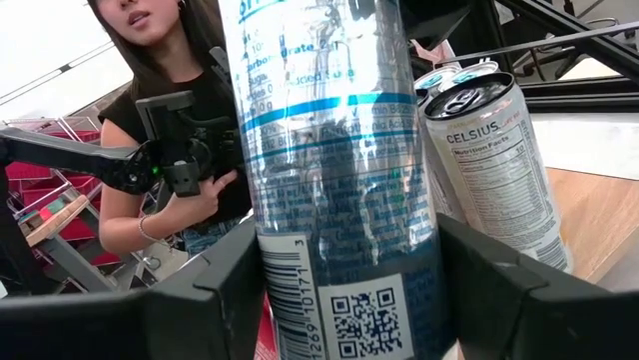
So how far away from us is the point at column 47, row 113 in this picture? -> ~336.8 cm
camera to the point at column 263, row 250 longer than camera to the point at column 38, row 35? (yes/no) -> No
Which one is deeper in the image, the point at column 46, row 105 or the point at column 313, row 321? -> The point at column 46, row 105
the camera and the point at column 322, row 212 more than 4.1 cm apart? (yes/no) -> Yes
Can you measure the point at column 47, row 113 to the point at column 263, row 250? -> ~440.3 cm
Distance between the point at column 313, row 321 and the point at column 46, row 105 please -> ~441.6 cm
